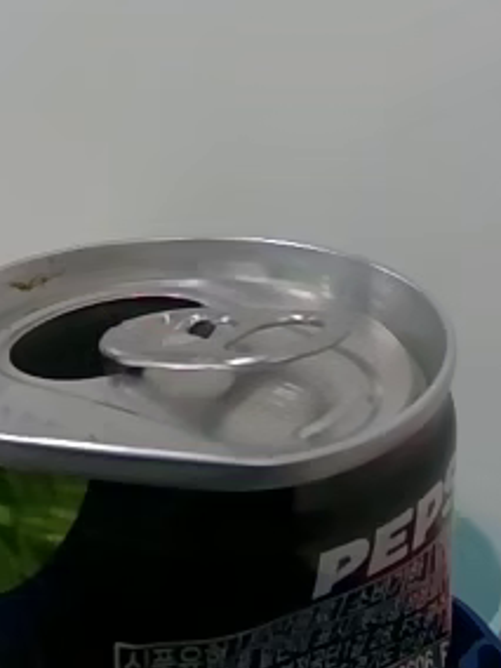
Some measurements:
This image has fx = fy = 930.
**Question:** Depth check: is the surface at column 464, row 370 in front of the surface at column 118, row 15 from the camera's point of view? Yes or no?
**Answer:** Yes.

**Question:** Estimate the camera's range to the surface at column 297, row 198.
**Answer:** Approx. 438 millimetres.

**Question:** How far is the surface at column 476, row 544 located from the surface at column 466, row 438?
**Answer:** Approx. 48 millimetres.

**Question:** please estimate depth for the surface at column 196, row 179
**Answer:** Approx. 493 millimetres.

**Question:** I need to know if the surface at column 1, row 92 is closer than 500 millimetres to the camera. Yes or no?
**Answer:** No.

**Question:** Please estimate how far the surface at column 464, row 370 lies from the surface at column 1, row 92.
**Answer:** Approx. 417 millimetres.

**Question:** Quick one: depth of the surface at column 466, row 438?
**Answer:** Approx. 393 millimetres.

